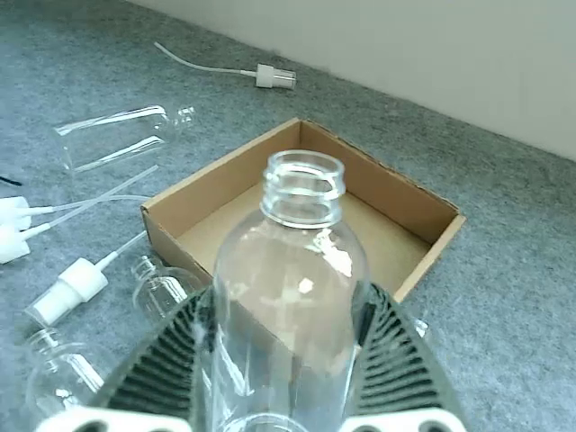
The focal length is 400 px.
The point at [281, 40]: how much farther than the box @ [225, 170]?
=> Depth difference is 18.8 cm.
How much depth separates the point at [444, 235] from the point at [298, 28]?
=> Estimated 19.7 cm.
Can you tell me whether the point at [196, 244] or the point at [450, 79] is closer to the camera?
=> Going with the point at [196, 244].
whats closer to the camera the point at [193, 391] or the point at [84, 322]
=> Should be the point at [193, 391].
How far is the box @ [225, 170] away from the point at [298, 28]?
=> approx 25.2 cm
